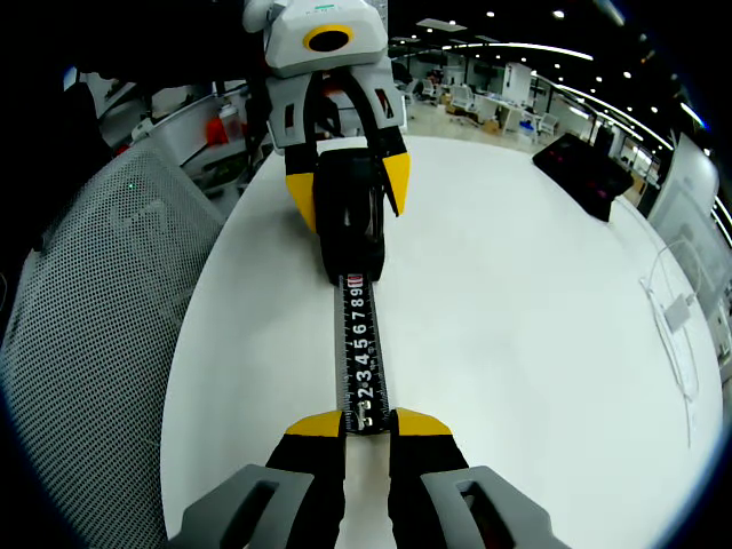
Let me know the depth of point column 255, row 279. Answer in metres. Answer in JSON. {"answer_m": 0.188}
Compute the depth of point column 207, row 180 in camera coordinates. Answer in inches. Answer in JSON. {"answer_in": 47.2}
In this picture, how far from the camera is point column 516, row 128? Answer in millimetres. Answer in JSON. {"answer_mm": 2761}
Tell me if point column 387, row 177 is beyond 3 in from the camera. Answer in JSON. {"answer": true}
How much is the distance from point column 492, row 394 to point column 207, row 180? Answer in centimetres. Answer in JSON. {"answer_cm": 174.0}
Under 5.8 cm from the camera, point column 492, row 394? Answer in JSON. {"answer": false}
